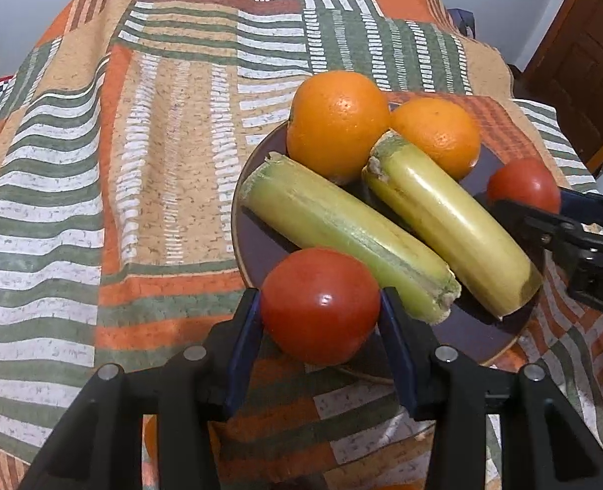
Query: Which sits further from the lens, the point at (110, 272) or the point at (441, 348)?
(1) the point at (110, 272) (2) the point at (441, 348)
Result: (1) the point at (110, 272)
Query: Camera-to-point at (63, 263) range?
(1) 28.8 centimeters (2) 3.6 centimeters (3) 7.2 centimeters (4) 14.3 centimeters
Result: (4) 14.3 centimeters
Query: What is the distance between the camera and the point at (76, 213)?
(1) 22.7 centimeters (2) 31.9 centimeters (3) 16.2 centimeters
Result: (3) 16.2 centimeters
Query: How far off is the point at (234, 343) from whoever took this picture?
(1) 8.8 centimeters (2) 17.0 centimeters
Result: (1) 8.8 centimeters
